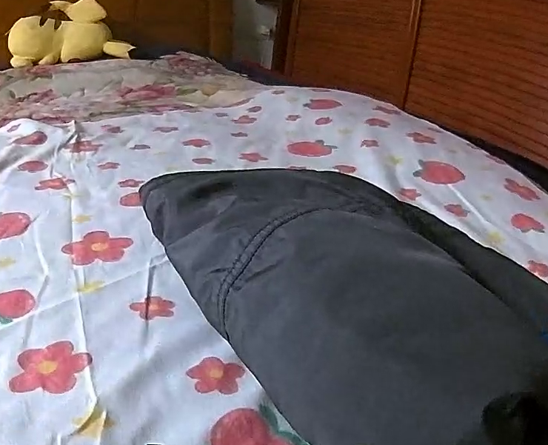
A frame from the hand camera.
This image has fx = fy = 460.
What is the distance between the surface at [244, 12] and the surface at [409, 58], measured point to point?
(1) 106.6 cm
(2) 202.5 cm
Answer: 1
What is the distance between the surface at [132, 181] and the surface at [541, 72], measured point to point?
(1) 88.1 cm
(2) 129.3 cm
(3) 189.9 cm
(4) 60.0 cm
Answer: 1
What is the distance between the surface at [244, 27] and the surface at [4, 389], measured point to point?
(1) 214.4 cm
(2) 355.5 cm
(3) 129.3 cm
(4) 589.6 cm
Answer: 1
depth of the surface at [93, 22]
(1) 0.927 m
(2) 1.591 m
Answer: 2
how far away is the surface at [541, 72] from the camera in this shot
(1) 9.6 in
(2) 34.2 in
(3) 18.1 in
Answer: 2
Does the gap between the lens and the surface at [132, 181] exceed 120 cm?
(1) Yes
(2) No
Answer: 2
